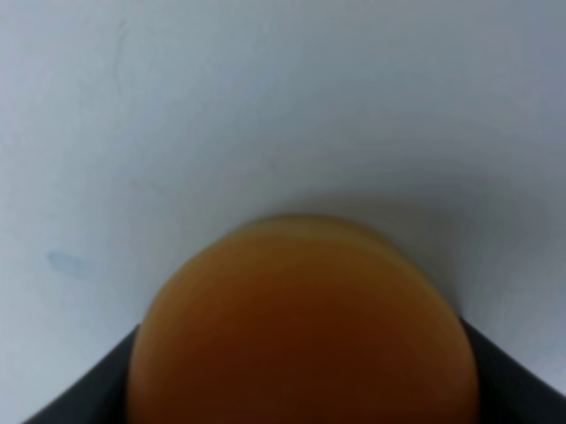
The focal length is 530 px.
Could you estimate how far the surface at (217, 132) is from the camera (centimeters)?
12.0 centimetres.
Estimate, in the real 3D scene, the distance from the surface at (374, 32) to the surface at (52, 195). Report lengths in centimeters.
8.2 centimetres.
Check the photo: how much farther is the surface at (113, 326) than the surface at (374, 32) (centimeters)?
3.3 centimetres.
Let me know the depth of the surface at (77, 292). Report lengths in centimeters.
13.8 centimetres.
